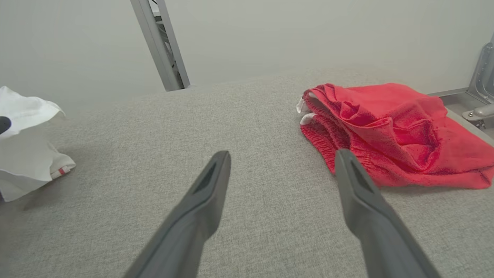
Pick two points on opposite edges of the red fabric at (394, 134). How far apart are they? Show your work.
Actual size ~ 16.0 cm
Edge pixels: (302, 131), (478, 137)
Size in pixels = sqrt((478 - 302)**2 + (137 - 131)**2) = 176 px
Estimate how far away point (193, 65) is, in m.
0.696
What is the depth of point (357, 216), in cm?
8.2
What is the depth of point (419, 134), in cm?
22.3
